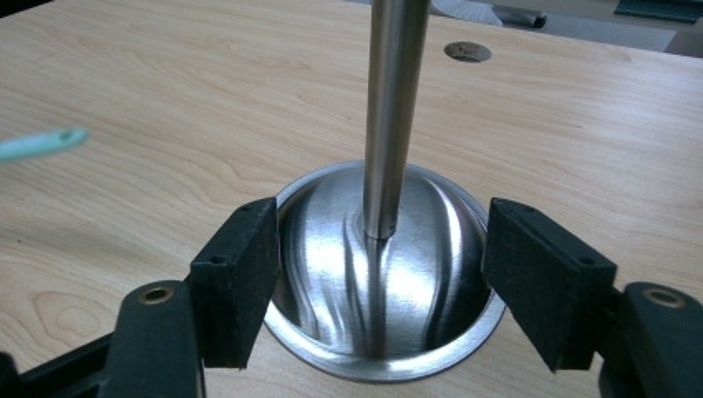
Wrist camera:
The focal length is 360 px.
<question>If I'm looking through this camera, how far away is the spot at pixel <73, 287>?</question>
<answer>0.190 m</answer>
<question>What's the camera depth reading for the spot at pixel <168, 179>?</question>
<answer>0.247 m</answer>
<question>Need the farther of the spot at pixel <625, 223> and the spot at pixel <549, 168> from the camera.</question>
<answer>the spot at pixel <549, 168></answer>
<question>From the camera's point of view, is the spot at pixel <213, 286> or the spot at pixel <491, 249> farther away?</question>
<answer>the spot at pixel <491, 249></answer>
<question>How far away from the viewer does the spot at pixel <637, 35> sit?</question>
<answer>1.591 m</answer>
